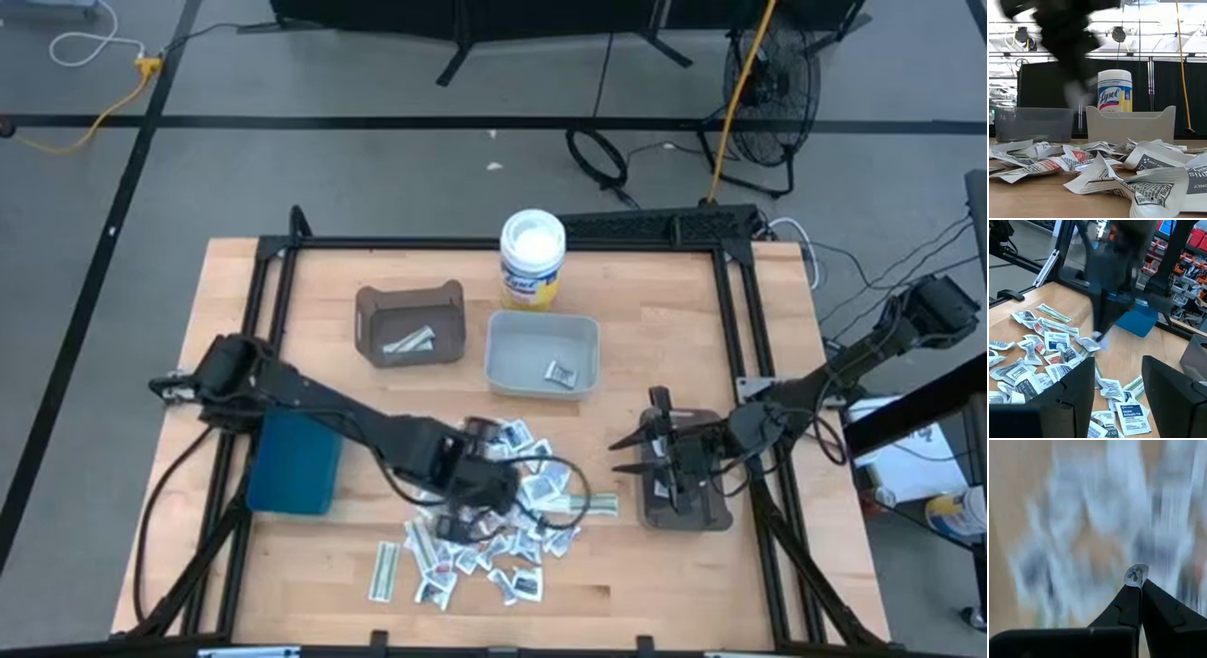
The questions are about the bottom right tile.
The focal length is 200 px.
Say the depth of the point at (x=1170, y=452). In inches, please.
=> 6.6 inches
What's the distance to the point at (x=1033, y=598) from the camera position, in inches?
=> 8.2 inches
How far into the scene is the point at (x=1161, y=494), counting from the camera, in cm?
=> 16.8 centimetres
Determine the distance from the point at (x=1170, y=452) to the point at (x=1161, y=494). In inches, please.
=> 1.5 inches
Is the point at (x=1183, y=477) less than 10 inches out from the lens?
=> yes
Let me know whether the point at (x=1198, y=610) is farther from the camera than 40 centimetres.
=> no
